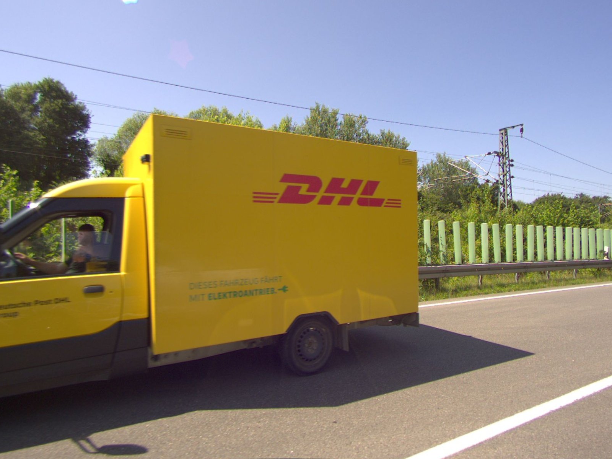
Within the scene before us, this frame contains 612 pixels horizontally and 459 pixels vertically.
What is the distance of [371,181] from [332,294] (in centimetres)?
134

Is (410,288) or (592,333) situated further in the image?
(592,333)

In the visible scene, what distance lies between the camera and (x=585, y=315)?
24.0 ft

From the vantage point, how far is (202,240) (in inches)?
172

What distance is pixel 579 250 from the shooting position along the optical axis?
51.1ft

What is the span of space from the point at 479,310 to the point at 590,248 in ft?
38.4

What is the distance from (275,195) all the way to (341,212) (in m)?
0.85

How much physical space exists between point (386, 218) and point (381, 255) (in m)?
0.43

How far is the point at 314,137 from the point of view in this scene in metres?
4.02

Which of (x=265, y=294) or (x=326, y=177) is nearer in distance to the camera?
(x=265, y=294)

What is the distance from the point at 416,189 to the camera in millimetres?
4840

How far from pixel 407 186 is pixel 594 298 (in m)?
7.47

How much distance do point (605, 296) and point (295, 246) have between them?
377 inches

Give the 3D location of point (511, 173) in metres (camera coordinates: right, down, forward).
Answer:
(16.08, -4.19, 30.11)

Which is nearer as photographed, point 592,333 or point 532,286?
point 592,333

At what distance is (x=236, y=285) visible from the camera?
366 centimetres

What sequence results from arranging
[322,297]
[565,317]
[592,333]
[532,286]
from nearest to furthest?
[322,297] < [592,333] < [565,317] < [532,286]

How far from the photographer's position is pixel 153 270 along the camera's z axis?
10.6ft

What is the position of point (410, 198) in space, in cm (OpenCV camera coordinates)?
(130, -37, 477)

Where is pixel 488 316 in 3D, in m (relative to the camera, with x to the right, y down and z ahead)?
(3.34, 1.53, 7.00)

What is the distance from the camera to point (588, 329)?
6.18m

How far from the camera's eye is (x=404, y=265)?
4.72 m

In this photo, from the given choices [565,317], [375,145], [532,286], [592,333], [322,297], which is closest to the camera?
[322,297]
